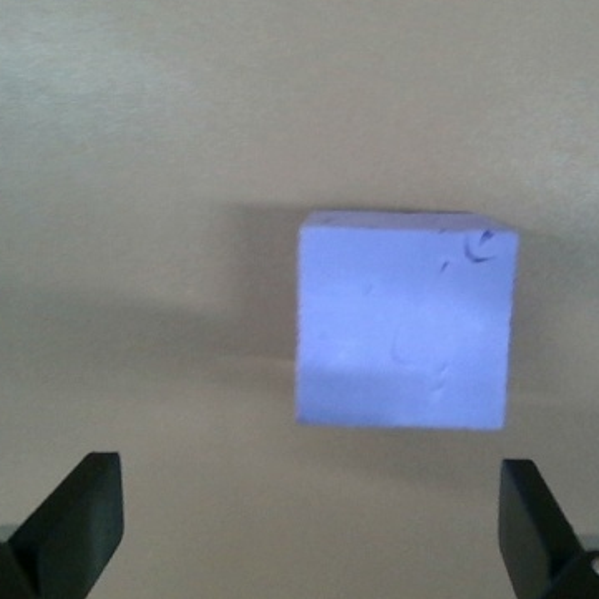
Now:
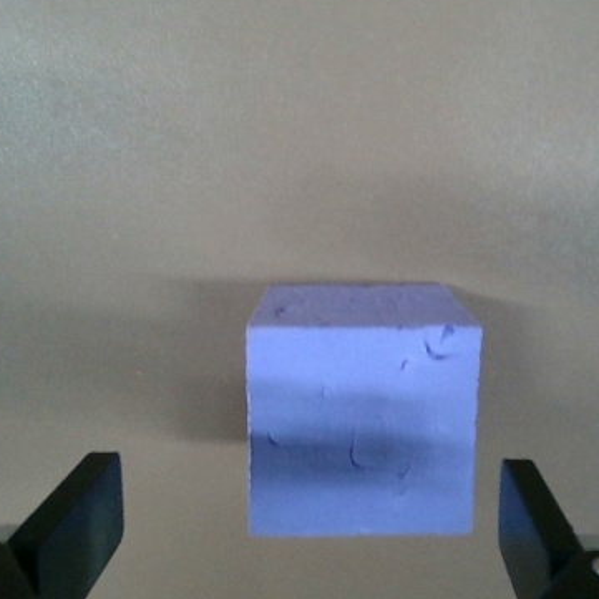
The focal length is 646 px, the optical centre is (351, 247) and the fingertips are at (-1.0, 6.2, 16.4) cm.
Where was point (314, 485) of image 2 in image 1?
[358, 378]
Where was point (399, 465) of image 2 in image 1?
[437, 361]
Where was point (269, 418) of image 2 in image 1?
[318, 313]
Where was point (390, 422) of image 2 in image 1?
[430, 320]
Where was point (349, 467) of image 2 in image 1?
[390, 361]
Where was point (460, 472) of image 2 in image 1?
[495, 369]
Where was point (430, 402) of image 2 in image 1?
[468, 302]
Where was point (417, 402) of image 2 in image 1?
[456, 302]
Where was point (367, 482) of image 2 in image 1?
[407, 376]
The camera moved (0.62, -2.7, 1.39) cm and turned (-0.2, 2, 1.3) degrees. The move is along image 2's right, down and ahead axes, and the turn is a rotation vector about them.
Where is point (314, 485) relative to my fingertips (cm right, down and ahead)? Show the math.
Same point in image 1: (358, 378)
Lens distortion: small
With the camera's turn undone = (358, 378) rotated by (0.2, -2, -1.3) degrees = (338, 376)
Parallax in y = 376 - 485 = -109 px
Pixels from centre = 376 - 247 = 129 px
Depth = (focal length * move down - pixels from centre * move ahead) / parallax = (646 * (-2.7) - 129 * 1.39) / (-109) = (-1744.2 - 179.31) / (-109) = -1923.51 / (-109) = 17.6 cm
Right of the camera = (x - centre x) * depth / focal length = (314 - 351) * 17.6 / 646 = -1.0 cm
Down from the camera = (y - centre y) * depth / focal length = (485 - 247) * 17.6 / 646 = 6.5 cm
Offset = (right, down, depth) - fingertips = (-1.0, 6.5, 17.6) - (-1.0, 6.2, 16.4) = (0.0, 0.3, 1.2) cm
Between the fingers? maybe
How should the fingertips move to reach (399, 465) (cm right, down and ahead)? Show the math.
Same point in image 1: (437, 361)
Lens distortion: small
With the camera's turn undone = (437, 361) rotated by (0.2, -2, -1.3) degrees = (417, 356)
Parallax in y = 356 - 465 = -109 px
Pixels from centre = 356 - 247 = 109 px
Depth = (focal length * move down - pixels from centre * move ahead) / parallax = (646 * (-2.7) - 109 * 1.39) / (-109) = (-1744.2 - 151.51) / (-109) = -1895.71 / (-109) = 17.4 cm
Right of the camera = (x - centre x) * depth / focal length = (399 - 351) * 17.4 / 646 = 1.3 cm
Down from the camera = (y - centre y) * depth / focal length = (465 - 247) * 17.4 / 646 = 5.9 cm
Offset = (right, down, depth) - fingertips = (1.3, 5.9, 17.4) - (-1.0, 6.2, 16.4) = (2.3, -0.3, 1.0) cm
Between the fingers? maybe
